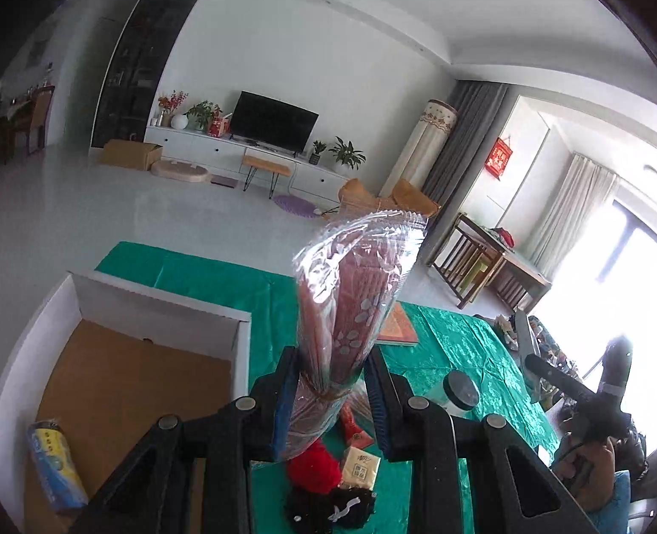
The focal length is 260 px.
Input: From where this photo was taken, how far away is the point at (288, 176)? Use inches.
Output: The point at (288, 176) sits about 95.5 inches away.
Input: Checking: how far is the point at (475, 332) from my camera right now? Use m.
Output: It's 0.845 metres away.
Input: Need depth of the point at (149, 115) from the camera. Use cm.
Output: Looks like 192.3 centimetres.
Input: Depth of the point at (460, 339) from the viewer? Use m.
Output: I'd say 0.762 metres.
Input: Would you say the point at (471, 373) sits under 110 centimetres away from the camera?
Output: yes
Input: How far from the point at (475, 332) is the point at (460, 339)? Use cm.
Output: 13.9 centimetres
